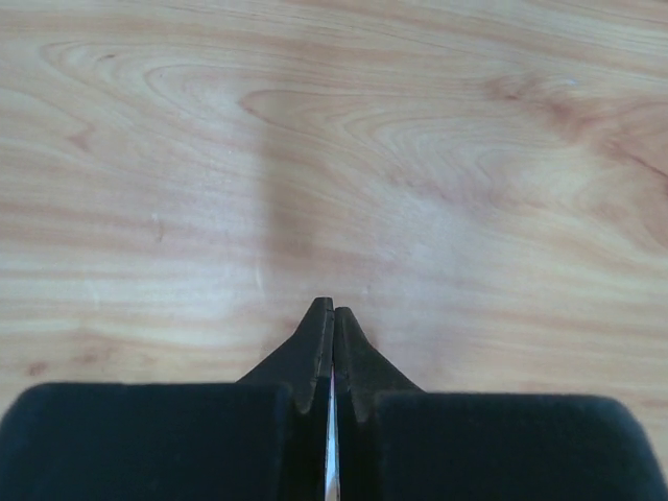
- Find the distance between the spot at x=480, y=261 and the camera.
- The distance between the lens and the spot at x=480, y=261 is 18.0 centimeters.
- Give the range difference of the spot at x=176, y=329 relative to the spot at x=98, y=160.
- The distance from the camera to the spot at x=176, y=329 exceeds that to the spot at x=98, y=160 by 2.8 centimeters.
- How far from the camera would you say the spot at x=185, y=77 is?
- The distance between the camera and the spot at x=185, y=77 comes out to 14.5 centimeters.
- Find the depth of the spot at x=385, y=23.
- Seen from the camera, the spot at x=385, y=23 lies at a depth of 14.4 centimeters.
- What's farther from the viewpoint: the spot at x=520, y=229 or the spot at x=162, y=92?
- Out of the spot at x=520, y=229 and the spot at x=162, y=92, the one further from the camera is the spot at x=520, y=229.
